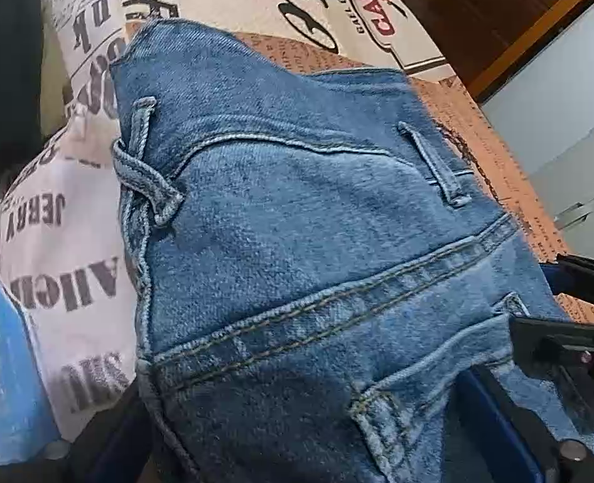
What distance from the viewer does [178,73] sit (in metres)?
0.119

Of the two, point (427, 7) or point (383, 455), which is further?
point (427, 7)

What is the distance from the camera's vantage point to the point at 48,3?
0.776 ft

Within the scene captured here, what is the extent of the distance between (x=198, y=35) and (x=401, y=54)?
31.4 centimetres

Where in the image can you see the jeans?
(313,269)

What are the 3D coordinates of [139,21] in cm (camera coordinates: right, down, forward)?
(-9.9, -13.8, 19.8)

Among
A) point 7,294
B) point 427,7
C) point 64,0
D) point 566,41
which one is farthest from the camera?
point 427,7

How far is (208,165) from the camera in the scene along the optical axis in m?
0.105

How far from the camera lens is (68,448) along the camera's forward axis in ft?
0.219

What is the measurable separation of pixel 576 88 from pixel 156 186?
1347 millimetres

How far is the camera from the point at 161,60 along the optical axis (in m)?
0.121

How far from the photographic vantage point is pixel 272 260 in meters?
0.098

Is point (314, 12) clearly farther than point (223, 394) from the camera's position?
Yes

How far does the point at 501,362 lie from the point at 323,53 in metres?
0.265

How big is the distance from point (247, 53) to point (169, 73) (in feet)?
0.100

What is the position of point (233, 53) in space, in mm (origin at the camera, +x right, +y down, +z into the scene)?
(-24, -69, 128)

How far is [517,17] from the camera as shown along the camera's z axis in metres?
1.421

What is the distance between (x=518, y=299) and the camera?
5.80 inches
